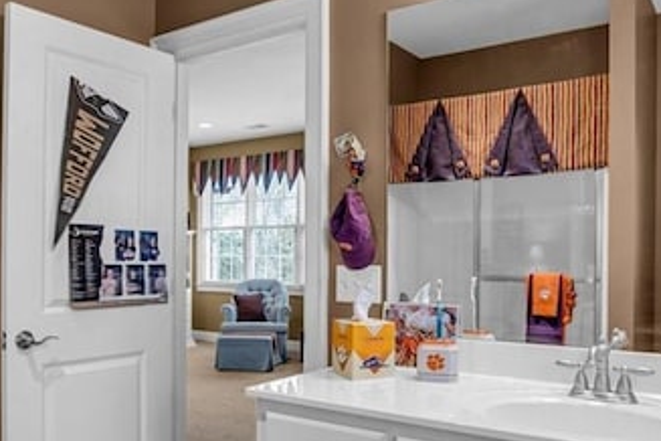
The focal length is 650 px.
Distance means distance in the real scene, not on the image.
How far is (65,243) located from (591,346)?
1707 mm

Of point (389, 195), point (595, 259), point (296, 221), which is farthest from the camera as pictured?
point (296, 221)

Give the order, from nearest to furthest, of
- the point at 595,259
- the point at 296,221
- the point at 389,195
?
1. the point at 595,259
2. the point at 389,195
3. the point at 296,221

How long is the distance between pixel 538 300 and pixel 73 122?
166 centimetres

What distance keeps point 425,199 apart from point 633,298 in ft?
2.19

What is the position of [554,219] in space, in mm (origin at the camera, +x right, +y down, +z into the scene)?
(631, 2, 1887)

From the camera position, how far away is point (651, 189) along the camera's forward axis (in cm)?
176

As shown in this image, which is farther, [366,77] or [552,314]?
[366,77]

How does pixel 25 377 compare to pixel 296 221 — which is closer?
pixel 25 377

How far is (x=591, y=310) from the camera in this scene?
1.82 metres

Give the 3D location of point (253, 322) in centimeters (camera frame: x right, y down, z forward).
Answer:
(-90, 118, 732)

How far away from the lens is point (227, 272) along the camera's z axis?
861 centimetres

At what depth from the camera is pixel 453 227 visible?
2061mm

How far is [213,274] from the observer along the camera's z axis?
28.6 ft

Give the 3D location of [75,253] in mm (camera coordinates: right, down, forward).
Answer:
(-907, 120, 2232)

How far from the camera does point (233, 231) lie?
8.51 m

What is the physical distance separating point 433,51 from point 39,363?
65.4 inches

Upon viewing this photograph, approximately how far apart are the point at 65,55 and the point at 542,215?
1.68m

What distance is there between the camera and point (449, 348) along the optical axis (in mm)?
1855

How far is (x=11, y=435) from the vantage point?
2026 mm

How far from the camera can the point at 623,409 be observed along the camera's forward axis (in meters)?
1.59

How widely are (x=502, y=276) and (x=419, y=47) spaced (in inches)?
30.7

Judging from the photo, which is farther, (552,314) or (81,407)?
(81,407)
